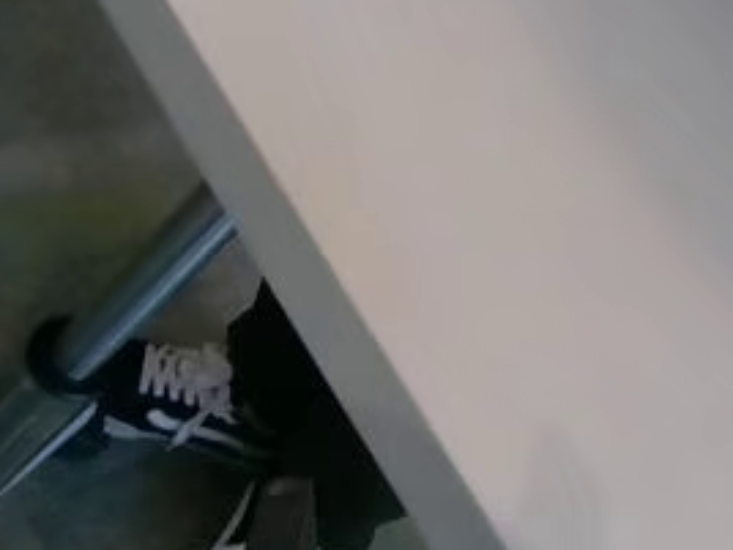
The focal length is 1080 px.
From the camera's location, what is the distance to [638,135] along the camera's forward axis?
0.316 metres

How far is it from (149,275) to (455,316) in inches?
13.58

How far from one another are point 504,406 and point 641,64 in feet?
0.606

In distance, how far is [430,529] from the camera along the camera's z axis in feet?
0.633

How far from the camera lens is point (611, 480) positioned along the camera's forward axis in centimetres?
21.5

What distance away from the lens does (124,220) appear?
124.4cm

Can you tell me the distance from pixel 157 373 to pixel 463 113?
868 millimetres

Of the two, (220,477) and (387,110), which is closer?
(387,110)

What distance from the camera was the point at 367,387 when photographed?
195mm

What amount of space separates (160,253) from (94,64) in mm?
882

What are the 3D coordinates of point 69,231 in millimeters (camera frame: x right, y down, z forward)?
(-317, -48, 1194)

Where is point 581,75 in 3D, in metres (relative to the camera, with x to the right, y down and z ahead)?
(0.063, -0.059, 0.312)

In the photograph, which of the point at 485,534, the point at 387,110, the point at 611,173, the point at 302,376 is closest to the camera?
the point at 485,534

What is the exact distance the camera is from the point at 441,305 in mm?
209

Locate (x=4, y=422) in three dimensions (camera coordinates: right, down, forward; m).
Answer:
(-0.201, 0.082, 0.627)

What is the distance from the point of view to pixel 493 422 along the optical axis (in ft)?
0.656

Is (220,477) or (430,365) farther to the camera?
(220,477)

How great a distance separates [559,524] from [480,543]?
1.8cm

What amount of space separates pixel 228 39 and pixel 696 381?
0.138m

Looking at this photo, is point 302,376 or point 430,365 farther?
point 302,376

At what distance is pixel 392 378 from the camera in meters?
0.192

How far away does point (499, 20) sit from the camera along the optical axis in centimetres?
29.5

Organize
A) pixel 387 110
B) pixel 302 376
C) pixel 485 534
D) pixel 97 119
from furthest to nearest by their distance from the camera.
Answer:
pixel 97 119
pixel 302 376
pixel 387 110
pixel 485 534
